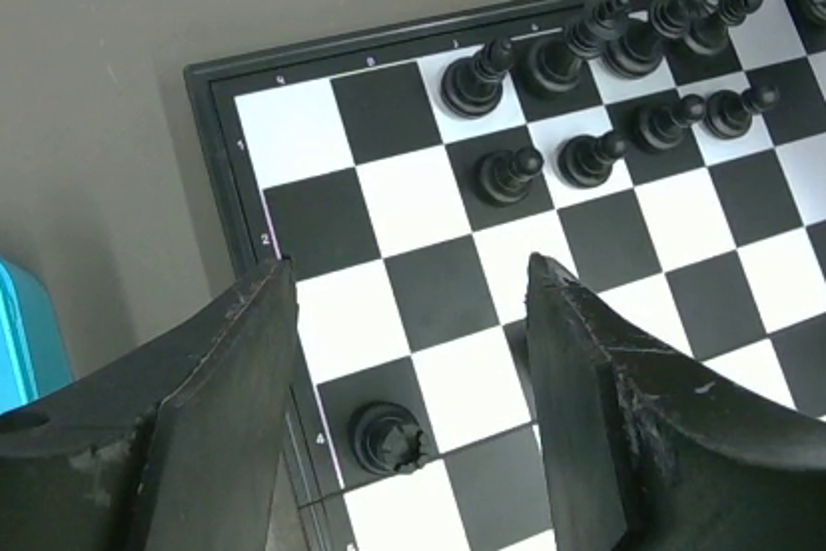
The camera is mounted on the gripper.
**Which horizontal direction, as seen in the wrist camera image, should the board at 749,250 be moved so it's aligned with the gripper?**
Left.

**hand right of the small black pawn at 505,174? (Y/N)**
N.

